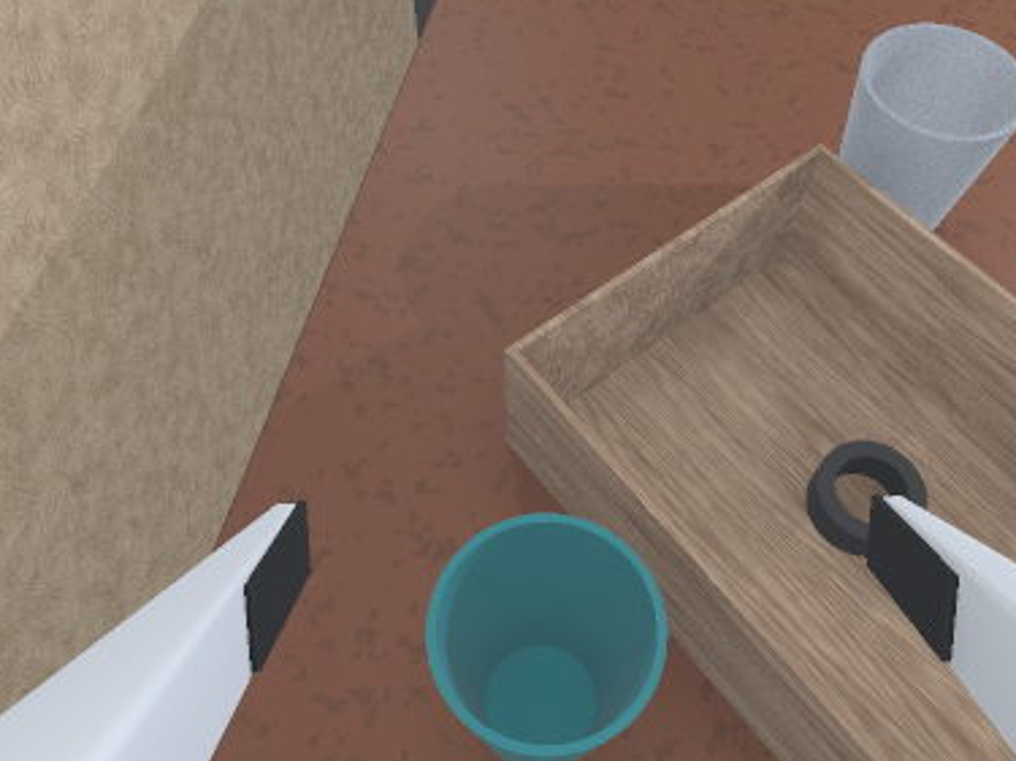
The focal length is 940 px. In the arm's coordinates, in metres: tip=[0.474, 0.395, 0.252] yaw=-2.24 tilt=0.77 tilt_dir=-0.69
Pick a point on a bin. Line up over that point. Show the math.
Bin: pixel (1001, 456)
Going straight down, the gripper lands at: (554, 736)
Gap right in the image ≈ 0.211 m
Gap up in the image ≈ 0.121 m
Image right, in the arm's axes = (cos(yaw), sin(yaw)) = (cos(-2.24), sin(-2.24)) = (-0.620, -0.784)
Image up, in the arm's axes = (-sin(yaw), cos(yaw)) = (0.784, -0.620)
Move = gap right * image right + gap up * image up = 0.211 * (-0.620, -0.784) + 0.121 * (0.784, -0.620) = (-0.036, -0.240) m
Goal = tip + move = (0.474, 0.395) + (-0.036, -0.240) = (0.438, 0.155) m
Distance to move = sqrt((-0.036)^2 + (-0.240)^2) = 0.243 m
Lined up before moving (within 0.02 m)? 0.243 >= 0.02, so no
